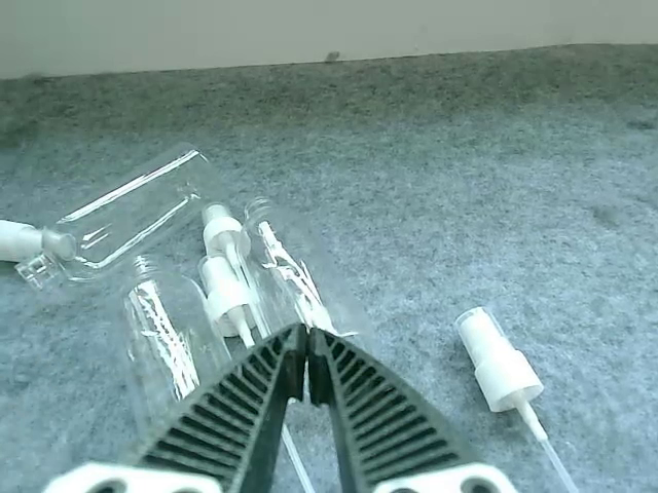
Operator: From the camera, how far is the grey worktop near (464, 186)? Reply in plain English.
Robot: It's roughly 29 centimetres from the lens.
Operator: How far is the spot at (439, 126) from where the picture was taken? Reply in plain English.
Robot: Estimated at 34 centimetres.
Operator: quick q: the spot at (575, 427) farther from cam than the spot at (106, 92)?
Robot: Nope.
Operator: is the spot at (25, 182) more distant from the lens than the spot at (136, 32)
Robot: Nope.
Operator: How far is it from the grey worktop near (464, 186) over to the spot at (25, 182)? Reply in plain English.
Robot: Close to 29 centimetres.
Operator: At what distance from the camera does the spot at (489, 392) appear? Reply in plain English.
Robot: Its depth is about 19 centimetres.
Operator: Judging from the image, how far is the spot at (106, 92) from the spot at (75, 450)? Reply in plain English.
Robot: About 30 centimetres, straight-line.
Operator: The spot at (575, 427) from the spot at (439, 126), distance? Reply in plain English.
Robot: Estimated: 22 centimetres.
